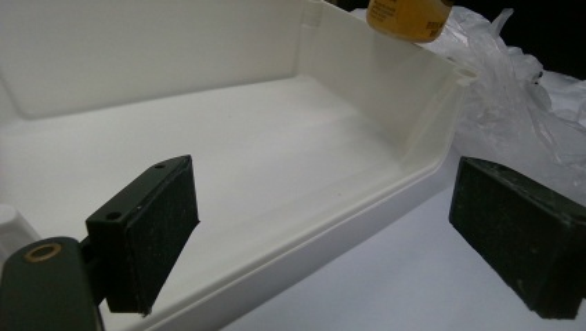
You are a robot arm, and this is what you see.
<question>the depth at point <303, 28>? A rough figure will do.</question>
<answer>about 317 millimetres</answer>
<question>Along the optical axis, what's the offset from point <455, 272> to point <102, 87>? A rough figure will do.</question>
<answer>about 56 millimetres</answer>
<question>What's the range from the camera to point <256, 144>? A rough figure will do.</question>
<answer>about 241 millimetres</answer>
<question>From where the camera is, is point <141, 244> the more distant one compared to point <223, 116>? Answer yes or no.</question>
<answer>no</answer>
<question>Looking at this photo, what's the depth of point <366, 57>? A rough figure will do.</question>
<answer>about 278 millimetres</answer>
<question>In three-dimensional space, how far apart are point <455, 272> and point <141, 244>? A rough figure will do.</question>
<answer>about 182 millimetres</answer>
<question>Length of the straight line joining point <366, 57> and point <223, 116>? A rough figure will do.</question>
<answer>about 143 millimetres</answer>
